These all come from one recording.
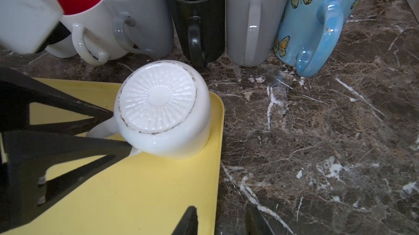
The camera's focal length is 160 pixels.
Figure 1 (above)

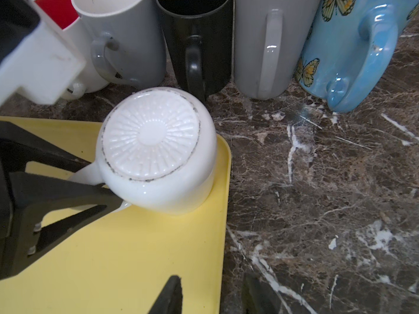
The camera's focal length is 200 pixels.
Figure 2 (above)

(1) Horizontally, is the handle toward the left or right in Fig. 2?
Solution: right
